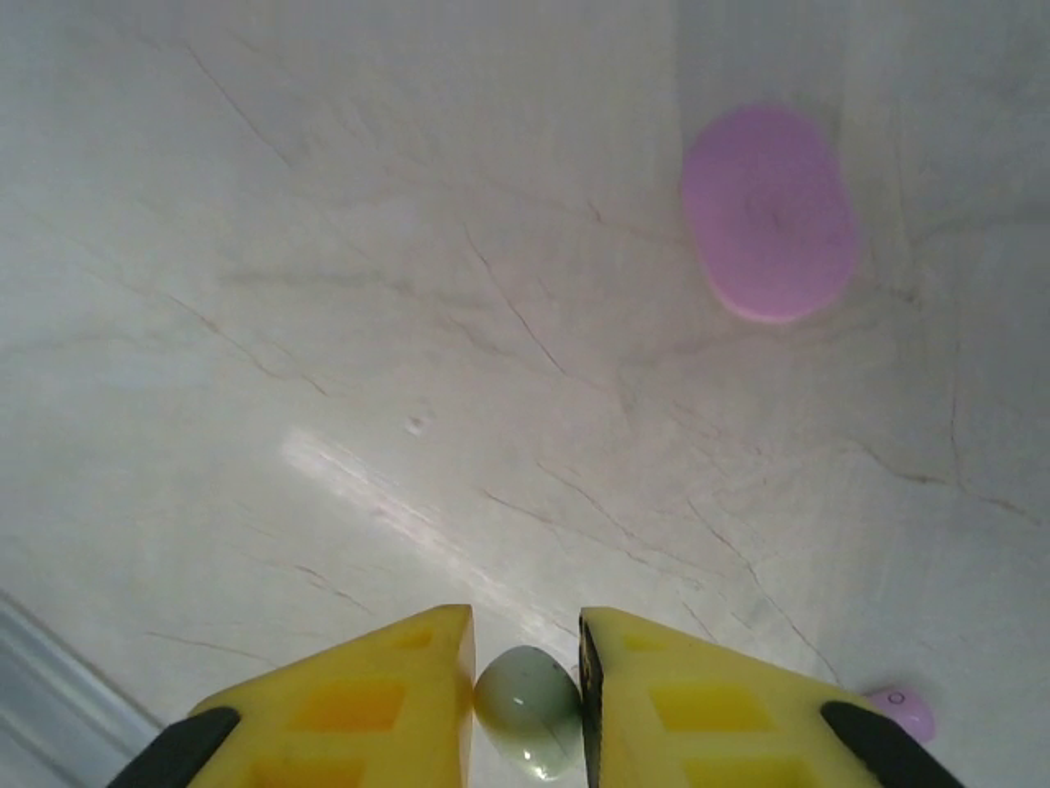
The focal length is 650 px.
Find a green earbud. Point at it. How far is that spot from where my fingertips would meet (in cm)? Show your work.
Where the fingertips would meet: pixel (527, 639), depth ~ 9.3 cm
Green earbud: pixel (529, 710), depth ~ 8.8 cm
Ahead = object depth - fingertip depth = 8.8 - 9.3 = -0.5 cm
Right of the fingertips ~ 0.0 cm
Down from the fingertips ~ 0.8 cm
Total distance = sqrt(ahead**2 + right**2 + down**2) = sqrt((-0.5)**2 + 0.0**2 + 0.8**2) = 0.9 cm
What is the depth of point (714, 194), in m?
0.18
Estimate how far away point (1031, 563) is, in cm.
18.6
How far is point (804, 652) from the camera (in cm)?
20.1
